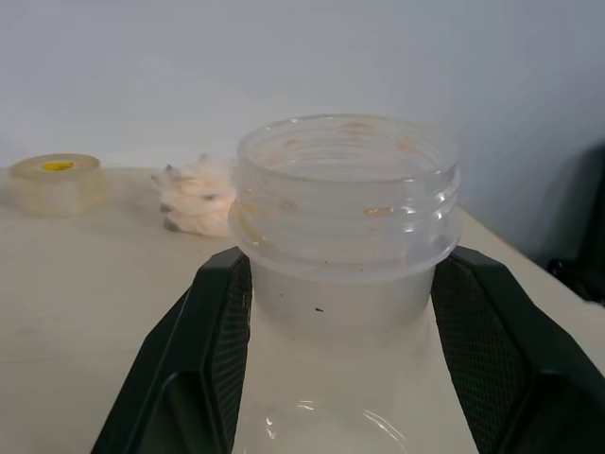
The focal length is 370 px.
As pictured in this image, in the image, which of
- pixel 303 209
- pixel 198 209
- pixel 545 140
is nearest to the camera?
pixel 303 209

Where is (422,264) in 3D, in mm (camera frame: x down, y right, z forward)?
(8, 27, 79)

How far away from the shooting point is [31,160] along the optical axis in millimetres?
486

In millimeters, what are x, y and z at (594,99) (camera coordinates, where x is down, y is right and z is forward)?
(-256, 599, 736)

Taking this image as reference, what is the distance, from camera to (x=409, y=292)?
0.273 feet

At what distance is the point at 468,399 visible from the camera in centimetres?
7.2

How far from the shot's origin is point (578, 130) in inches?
29.73

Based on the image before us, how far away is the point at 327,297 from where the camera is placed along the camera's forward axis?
78 mm

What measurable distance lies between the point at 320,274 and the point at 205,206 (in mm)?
370

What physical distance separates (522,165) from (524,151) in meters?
0.028

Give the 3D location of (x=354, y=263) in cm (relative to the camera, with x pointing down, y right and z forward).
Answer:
(0.7, 1.2, 7.5)

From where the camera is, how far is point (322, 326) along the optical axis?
0.275 feet

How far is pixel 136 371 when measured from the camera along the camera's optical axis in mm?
60

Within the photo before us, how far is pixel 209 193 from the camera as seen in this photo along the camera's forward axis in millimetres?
429

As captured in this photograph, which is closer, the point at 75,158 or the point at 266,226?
the point at 266,226

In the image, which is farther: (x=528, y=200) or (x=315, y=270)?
(x=528, y=200)

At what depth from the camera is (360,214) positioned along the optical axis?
2.87 inches

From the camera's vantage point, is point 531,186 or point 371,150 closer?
point 371,150

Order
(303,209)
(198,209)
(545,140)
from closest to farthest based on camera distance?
(303,209)
(198,209)
(545,140)

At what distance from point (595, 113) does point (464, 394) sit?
0.926 m

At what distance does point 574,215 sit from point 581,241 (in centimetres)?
6.6

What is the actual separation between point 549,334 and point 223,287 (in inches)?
2.26
